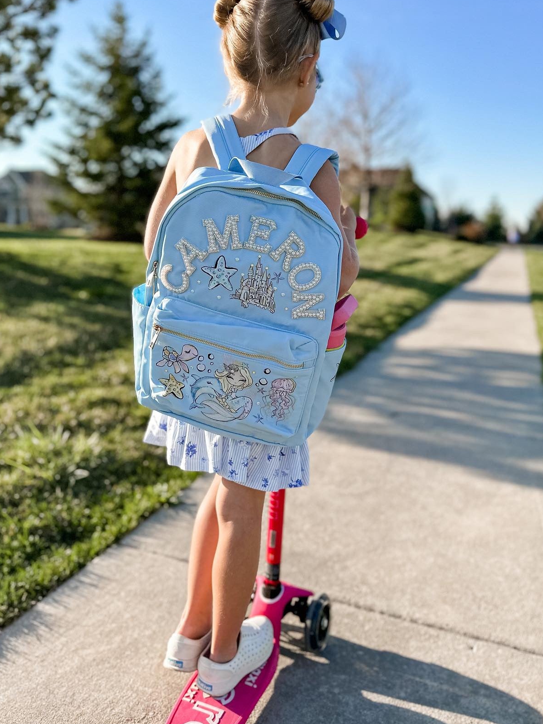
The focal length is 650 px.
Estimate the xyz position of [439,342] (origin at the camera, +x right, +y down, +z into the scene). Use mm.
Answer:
(1960, -231, 7530)

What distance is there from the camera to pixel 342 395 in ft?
17.0

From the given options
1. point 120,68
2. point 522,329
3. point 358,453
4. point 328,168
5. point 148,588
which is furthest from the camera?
point 120,68

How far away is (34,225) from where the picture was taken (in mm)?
42864

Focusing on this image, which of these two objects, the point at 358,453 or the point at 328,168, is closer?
the point at 328,168

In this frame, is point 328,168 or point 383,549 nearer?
point 328,168

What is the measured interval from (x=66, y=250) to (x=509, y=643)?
11555 millimetres

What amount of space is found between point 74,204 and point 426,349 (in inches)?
770

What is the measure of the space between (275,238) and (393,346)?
5698 millimetres

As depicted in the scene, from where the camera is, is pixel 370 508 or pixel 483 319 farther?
pixel 483 319

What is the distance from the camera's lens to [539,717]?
6.76 ft

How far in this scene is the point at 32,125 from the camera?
1034 centimetres

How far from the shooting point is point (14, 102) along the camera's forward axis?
32.4 feet

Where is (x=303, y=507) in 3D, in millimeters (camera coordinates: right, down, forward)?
(164, 742, 3323)

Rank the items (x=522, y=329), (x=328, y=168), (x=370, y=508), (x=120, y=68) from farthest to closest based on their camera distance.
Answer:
(x=120, y=68) → (x=522, y=329) → (x=370, y=508) → (x=328, y=168)

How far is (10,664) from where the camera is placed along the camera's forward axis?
7.02ft

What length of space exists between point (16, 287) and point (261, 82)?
7060 millimetres

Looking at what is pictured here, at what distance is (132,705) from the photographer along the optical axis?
201 cm

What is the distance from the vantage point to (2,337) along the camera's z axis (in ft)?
18.6

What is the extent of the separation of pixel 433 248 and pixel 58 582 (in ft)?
80.3

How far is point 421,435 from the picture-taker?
4.42 m

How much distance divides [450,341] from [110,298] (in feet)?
13.9

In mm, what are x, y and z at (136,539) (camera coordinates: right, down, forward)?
(-600, 786, 2899)
